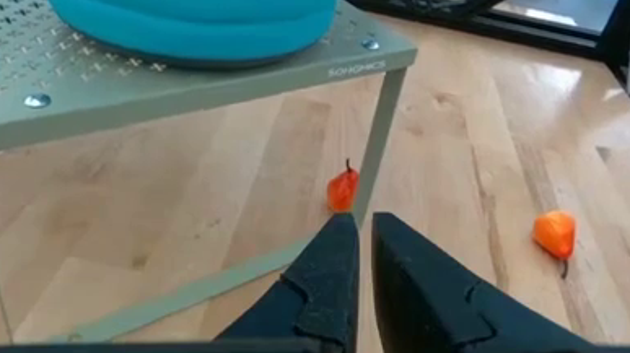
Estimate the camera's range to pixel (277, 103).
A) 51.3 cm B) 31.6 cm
A
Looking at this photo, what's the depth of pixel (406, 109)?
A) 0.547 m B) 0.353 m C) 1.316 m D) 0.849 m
A
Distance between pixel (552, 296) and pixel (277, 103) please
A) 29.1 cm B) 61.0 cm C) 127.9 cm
A
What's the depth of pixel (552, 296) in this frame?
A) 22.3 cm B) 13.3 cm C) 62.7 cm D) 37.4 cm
D
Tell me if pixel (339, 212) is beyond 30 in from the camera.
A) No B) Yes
A
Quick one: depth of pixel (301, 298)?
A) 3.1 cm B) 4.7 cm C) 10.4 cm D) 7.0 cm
D
